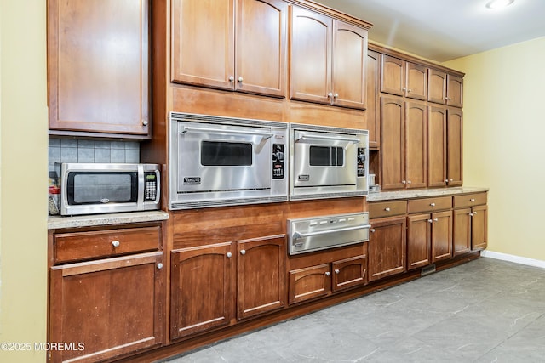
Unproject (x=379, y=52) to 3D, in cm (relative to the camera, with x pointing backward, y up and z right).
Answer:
(-351, 129, 106)

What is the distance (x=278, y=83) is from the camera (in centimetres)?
245

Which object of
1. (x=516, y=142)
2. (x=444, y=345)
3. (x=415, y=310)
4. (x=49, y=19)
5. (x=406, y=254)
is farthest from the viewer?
(x=516, y=142)

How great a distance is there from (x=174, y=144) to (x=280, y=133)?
0.76 meters

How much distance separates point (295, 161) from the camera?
8.30 feet

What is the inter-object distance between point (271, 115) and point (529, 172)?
3364 mm

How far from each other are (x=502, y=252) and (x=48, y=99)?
4.85 meters

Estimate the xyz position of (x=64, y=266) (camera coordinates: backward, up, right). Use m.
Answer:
(-1.73, -0.42, -1.02)

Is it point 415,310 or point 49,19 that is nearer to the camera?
point 49,19

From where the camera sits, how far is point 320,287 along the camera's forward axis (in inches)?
107

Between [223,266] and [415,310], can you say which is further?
[415,310]

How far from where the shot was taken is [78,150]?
7.36 ft

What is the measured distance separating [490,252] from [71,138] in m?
4.69

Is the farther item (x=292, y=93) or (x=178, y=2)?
(x=292, y=93)

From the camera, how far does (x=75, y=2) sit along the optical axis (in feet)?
6.24

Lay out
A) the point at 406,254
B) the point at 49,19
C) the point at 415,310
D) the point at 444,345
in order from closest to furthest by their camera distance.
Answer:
the point at 49,19, the point at 444,345, the point at 415,310, the point at 406,254

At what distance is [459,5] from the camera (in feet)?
10.3

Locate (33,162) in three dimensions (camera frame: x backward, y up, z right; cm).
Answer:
(-82, 4, -55)

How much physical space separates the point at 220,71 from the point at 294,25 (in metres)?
0.71

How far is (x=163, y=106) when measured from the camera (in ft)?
6.75

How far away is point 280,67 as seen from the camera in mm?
2461

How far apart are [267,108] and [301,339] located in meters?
1.55

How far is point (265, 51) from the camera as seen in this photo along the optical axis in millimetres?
2383
